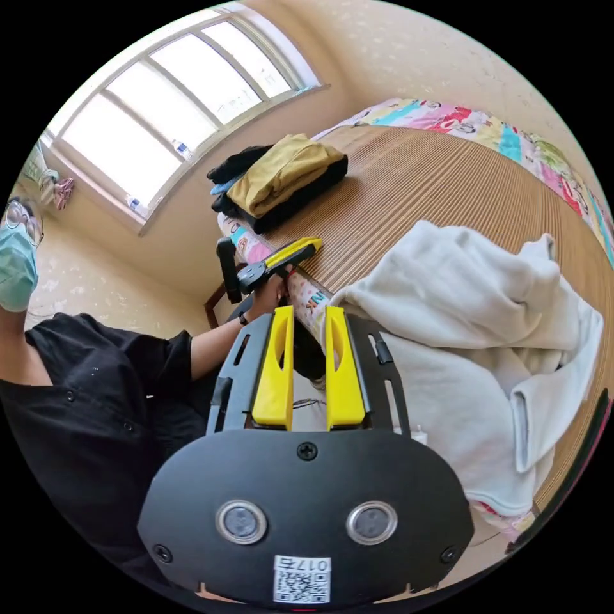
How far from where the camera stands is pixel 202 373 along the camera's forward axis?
0.342 m

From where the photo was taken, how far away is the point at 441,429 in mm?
146

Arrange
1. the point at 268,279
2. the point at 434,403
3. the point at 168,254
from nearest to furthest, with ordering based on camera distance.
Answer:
1. the point at 434,403
2. the point at 268,279
3. the point at 168,254

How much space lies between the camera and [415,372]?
186 mm

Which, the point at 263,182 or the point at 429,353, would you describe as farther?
the point at 263,182

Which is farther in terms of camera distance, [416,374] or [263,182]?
[263,182]

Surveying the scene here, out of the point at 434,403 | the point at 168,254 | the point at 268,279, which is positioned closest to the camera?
the point at 434,403

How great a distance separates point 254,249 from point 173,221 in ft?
4.458

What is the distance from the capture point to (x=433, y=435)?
148 mm

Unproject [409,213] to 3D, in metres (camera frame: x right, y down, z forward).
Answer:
(0.187, -0.179, 0.260)

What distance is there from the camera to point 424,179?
0.257 meters

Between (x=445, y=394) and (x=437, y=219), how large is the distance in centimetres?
27.8

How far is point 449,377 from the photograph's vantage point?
0.535ft

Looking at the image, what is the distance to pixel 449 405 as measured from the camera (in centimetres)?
15.2

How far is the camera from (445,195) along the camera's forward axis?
0.239 m

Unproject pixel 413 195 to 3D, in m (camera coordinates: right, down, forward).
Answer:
(0.209, -0.228, 0.262)

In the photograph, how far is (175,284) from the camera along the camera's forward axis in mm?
1535

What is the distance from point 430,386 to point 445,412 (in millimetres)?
39

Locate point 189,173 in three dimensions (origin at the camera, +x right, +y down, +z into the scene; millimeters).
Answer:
(-927, -1125, 986)

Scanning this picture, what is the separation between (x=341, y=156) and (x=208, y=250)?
1554 mm

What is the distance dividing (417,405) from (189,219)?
1.796m

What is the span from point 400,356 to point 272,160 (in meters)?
0.534

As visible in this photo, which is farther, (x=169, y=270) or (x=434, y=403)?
(x=169, y=270)
